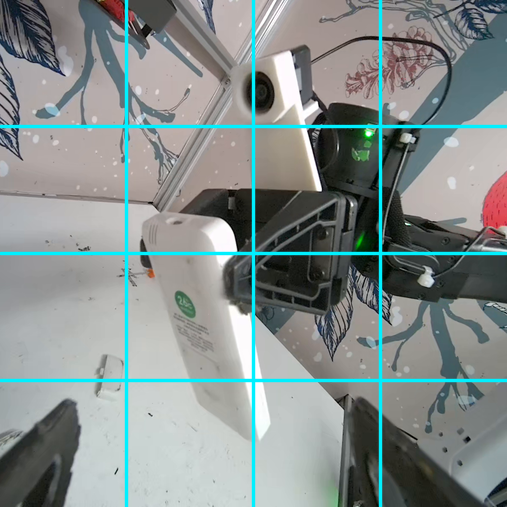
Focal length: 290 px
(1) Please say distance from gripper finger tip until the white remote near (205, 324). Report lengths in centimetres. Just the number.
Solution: 5
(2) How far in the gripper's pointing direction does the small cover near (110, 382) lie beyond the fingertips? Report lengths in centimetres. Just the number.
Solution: 18
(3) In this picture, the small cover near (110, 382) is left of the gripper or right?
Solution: left
